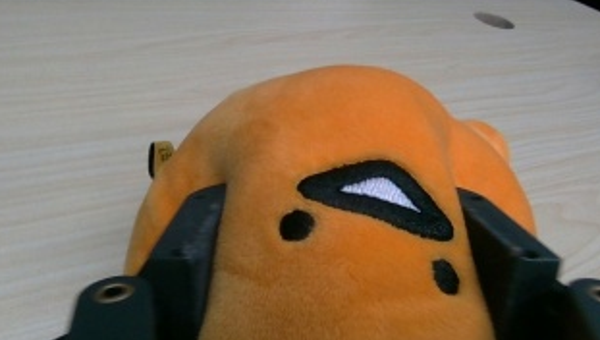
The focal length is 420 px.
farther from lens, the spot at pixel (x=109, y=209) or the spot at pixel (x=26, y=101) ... The spot at pixel (x=26, y=101)
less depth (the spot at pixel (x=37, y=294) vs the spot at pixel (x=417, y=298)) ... The spot at pixel (x=417, y=298)
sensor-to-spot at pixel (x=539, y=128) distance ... 13 inches
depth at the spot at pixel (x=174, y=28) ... 14 inches
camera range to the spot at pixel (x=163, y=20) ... 14 inches
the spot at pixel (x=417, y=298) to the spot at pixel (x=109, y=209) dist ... 6 inches
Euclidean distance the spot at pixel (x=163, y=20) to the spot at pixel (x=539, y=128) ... 12 inches
